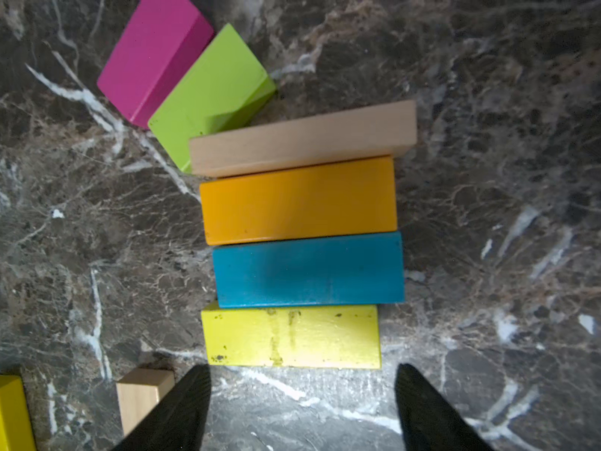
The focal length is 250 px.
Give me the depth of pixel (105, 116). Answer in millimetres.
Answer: I'd estimate 150 mm.
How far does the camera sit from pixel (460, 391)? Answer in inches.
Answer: Its depth is about 4.8 in.
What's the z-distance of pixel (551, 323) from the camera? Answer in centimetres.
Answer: I'd say 11.1 cm.
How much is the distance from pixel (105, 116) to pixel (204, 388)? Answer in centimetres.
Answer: Roughly 15.3 cm.
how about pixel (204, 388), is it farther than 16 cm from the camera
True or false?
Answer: False
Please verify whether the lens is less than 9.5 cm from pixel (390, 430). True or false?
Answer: False
